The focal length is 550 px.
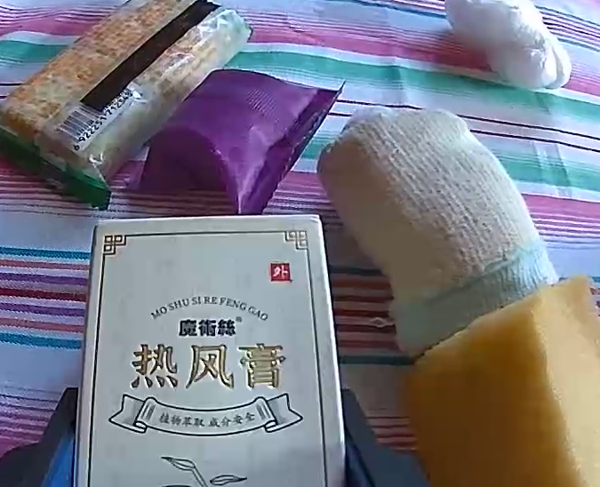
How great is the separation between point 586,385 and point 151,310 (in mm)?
104

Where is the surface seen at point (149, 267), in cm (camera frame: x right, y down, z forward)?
(-3.1, 0.5, 11.2)

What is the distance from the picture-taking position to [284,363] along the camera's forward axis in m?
0.104

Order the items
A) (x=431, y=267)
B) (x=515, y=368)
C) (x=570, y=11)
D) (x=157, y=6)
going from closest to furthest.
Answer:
(x=515, y=368)
(x=431, y=267)
(x=157, y=6)
(x=570, y=11)

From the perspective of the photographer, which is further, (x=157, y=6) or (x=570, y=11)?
(x=570, y=11)

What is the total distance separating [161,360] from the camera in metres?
0.101

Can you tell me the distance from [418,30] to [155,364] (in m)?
0.217

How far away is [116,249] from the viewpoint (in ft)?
0.373

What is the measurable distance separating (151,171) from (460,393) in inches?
4.61

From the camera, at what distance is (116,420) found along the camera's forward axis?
0.094 metres

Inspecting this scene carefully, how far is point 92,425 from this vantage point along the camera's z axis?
9.3 centimetres

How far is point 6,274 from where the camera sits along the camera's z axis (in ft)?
0.508

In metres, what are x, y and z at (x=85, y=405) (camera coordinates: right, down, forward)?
(-0.040, 0.031, 0.095)

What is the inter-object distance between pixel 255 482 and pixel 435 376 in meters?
0.065

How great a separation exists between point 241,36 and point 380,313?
0.126m

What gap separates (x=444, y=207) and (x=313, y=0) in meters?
0.152

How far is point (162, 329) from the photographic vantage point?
0.344 feet

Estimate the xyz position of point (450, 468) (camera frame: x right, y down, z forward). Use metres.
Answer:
(0.041, 0.058, 0.132)

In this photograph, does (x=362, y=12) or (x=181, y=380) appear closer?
(x=181, y=380)

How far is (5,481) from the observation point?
7.5cm

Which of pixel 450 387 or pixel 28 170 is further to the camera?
pixel 28 170

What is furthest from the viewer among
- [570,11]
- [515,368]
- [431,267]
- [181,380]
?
[570,11]

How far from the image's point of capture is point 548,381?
11.5 centimetres
